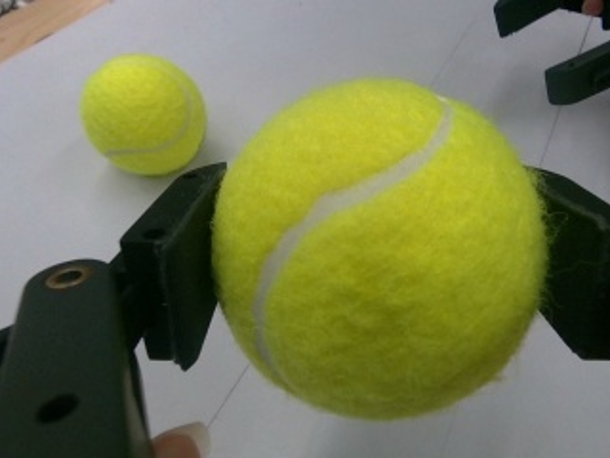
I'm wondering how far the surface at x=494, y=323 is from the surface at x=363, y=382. Approx. 1.0 in.
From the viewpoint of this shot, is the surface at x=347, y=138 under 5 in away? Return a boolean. True
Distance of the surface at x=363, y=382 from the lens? Approx. 2.8 in.
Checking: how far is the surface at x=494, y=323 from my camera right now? Approx. 2.7 in.
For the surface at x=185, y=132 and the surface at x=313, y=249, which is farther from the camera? The surface at x=185, y=132.
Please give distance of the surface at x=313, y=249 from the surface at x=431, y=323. Approx. 0.9 in.
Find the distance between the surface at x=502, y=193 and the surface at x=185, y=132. Approx. 7.8 in.
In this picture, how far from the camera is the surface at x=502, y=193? Approx. 2.7 in.
